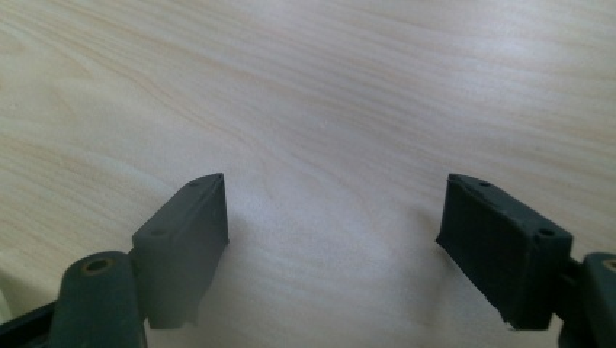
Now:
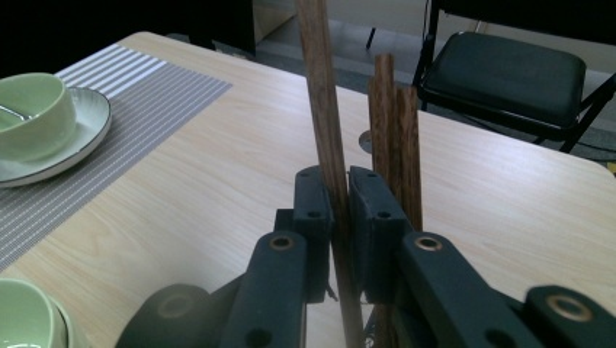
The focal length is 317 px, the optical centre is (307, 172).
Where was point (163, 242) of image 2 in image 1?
[151, 59]
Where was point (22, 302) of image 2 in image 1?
out of view
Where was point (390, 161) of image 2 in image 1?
moved
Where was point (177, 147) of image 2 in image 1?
out of view
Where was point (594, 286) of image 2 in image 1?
out of view
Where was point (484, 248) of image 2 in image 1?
out of view
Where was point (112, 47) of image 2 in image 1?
out of view
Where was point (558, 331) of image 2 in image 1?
on the gripper
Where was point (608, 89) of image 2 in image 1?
out of view
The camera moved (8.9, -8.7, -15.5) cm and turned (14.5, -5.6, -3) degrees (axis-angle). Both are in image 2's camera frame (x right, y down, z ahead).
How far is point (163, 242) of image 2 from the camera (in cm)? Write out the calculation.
In image 1: (151, 59)
Lens distortion: small
With the camera's turn undone = (151, 59) rotated by (-14.5, 5.6, 3) degrees = (199, 140)
Disparity in y = 140 − 242 = -102 px
Pixels from centre = 140 − 172 = -32 px
Depth = (focal length × move down − pixels from centre × move ahead) / disparity = (317 × (-8.7) − (-32) × (-15.5)) / (-102) = (-2757.9 − 496) / (-102) = -3253.9 / (-102) = 31.9 cm
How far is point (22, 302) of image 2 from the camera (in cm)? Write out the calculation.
In image 1: out of view, so can't triangulate
Depth ≈ 21.1 cm
